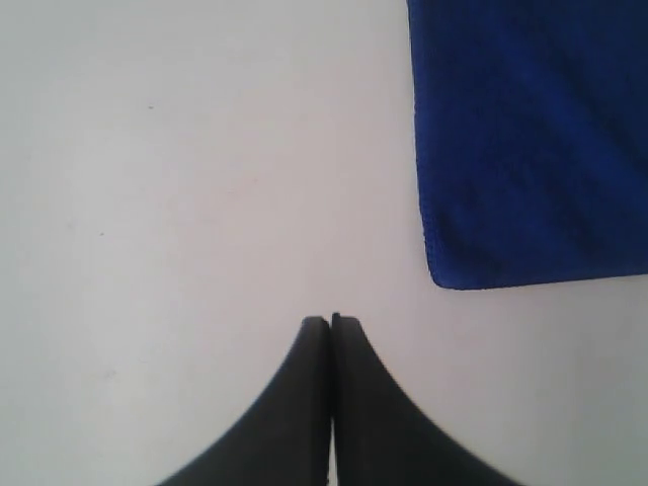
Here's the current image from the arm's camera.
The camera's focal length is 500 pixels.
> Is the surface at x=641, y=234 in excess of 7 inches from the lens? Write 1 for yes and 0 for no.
1
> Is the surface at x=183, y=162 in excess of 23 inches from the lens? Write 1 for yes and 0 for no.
0
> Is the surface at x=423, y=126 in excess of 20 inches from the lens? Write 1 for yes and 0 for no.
0
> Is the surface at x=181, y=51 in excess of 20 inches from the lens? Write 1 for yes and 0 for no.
0
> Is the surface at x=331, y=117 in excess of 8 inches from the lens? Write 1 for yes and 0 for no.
1
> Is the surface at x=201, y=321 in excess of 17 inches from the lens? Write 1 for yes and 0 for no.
0
